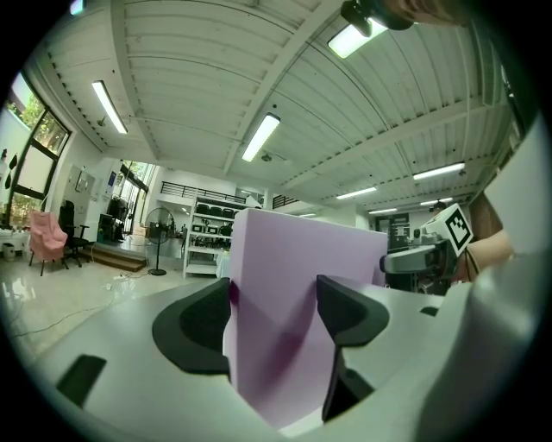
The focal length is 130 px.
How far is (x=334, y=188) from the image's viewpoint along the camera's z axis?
13.420ft

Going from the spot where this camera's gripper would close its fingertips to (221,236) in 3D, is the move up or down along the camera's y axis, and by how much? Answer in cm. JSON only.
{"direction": "down", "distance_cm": 40.6}

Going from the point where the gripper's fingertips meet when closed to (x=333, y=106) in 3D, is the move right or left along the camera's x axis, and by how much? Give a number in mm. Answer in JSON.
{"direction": "right", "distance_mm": 832}

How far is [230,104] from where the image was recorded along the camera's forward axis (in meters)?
1.494

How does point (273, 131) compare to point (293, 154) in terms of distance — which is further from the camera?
point (293, 154)

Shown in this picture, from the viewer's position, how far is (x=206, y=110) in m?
1.562

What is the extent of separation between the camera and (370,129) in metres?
1.605

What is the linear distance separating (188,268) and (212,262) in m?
0.919

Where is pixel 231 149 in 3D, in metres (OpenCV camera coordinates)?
(-0.850, -1.346, 2.401)

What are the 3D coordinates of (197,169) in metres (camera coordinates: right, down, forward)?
(-2.105, -1.281, 3.169)

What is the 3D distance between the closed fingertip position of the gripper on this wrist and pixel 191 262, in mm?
3856

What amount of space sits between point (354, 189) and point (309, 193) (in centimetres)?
165.6

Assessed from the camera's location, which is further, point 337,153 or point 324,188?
point 324,188

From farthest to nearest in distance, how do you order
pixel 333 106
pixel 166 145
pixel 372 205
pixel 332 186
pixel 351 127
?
pixel 372 205 > pixel 332 186 > pixel 166 145 > pixel 351 127 > pixel 333 106

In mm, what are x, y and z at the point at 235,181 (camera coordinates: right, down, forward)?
(-1132, -1012, 3664)

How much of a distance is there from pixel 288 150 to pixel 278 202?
400.9cm

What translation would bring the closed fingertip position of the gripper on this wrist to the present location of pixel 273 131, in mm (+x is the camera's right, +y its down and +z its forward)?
(-3, -1546, 1949)

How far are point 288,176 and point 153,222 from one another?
3.685 meters

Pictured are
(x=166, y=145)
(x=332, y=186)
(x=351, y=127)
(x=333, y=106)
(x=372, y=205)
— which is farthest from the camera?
(x=372, y=205)

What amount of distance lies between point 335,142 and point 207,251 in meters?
3.419

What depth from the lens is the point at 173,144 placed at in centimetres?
232.6

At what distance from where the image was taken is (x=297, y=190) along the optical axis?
15.161 ft

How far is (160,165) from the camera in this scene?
2.750 m

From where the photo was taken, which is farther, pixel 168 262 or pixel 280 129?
pixel 168 262

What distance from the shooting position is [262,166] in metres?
3.242

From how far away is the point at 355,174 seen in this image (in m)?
3.049

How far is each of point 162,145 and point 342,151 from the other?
4.074m
